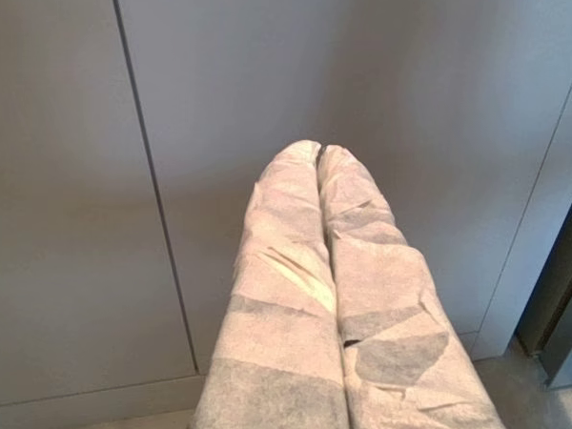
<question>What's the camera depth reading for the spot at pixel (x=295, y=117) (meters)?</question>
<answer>~0.63 m</answer>
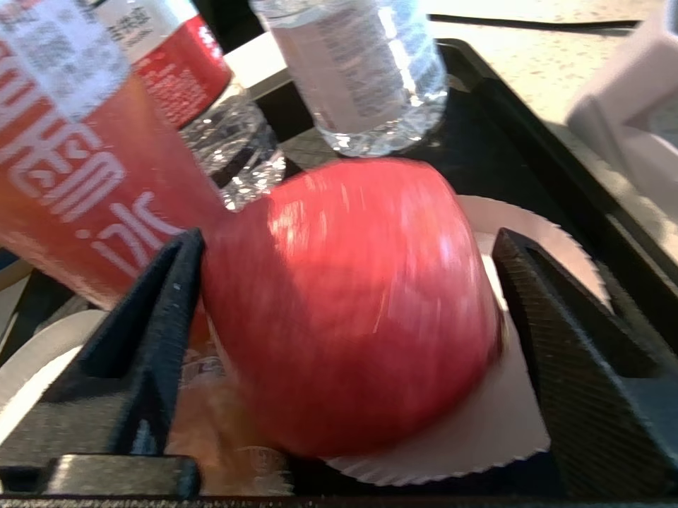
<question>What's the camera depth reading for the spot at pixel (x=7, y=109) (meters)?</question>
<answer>~0.11 m</answer>
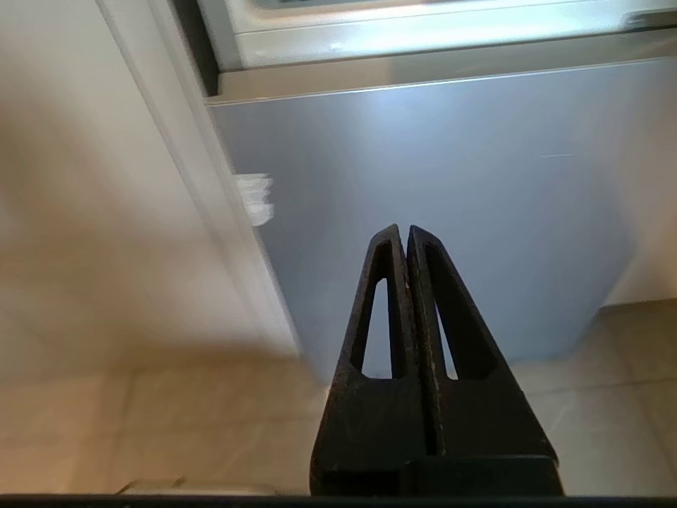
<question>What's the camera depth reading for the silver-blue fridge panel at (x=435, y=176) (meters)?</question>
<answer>~0.57 m</answer>
